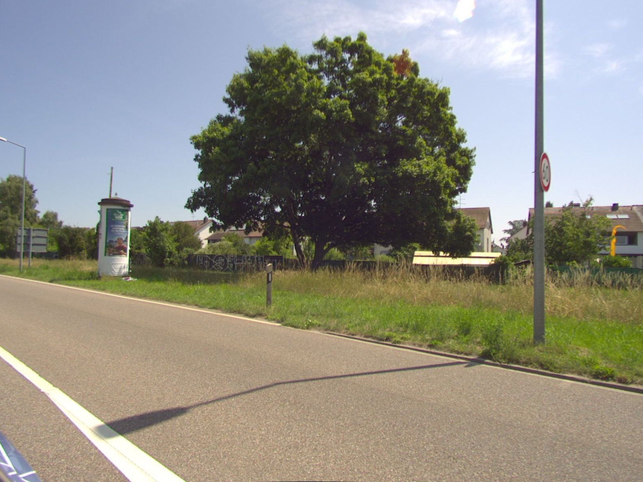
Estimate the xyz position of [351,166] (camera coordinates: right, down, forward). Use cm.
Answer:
(146, -356, 1973)

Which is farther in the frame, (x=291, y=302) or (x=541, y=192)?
(x=291, y=302)

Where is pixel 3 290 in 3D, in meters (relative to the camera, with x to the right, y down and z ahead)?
(-12.75, 1.93, 15.79)

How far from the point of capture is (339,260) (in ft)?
110

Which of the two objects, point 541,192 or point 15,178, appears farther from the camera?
point 15,178

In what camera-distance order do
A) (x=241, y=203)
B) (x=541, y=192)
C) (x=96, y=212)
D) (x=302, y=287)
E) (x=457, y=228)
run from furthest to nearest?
(x=457, y=228) → (x=241, y=203) → (x=96, y=212) → (x=302, y=287) → (x=541, y=192)

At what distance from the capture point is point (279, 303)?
1091cm

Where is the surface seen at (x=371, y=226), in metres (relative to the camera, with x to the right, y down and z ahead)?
(3.42, -0.94, 27.36)

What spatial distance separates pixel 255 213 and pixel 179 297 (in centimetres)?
1432

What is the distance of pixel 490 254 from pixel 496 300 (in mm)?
22716

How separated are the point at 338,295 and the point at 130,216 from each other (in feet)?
45.6

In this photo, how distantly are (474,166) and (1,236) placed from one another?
74.9 meters

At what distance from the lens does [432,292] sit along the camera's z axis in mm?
11287

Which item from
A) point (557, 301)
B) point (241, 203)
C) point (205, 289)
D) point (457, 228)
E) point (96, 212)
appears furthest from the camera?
point (457, 228)

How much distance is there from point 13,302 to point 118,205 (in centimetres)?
904

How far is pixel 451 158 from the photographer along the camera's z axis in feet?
82.0

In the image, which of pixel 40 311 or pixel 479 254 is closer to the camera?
pixel 40 311

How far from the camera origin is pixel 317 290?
14.0 meters

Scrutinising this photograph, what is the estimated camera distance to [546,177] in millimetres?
6223

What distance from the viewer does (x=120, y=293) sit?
13.8 m

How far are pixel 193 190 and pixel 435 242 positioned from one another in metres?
17.4

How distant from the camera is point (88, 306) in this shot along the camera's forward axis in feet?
36.0

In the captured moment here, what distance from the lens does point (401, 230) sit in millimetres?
27068
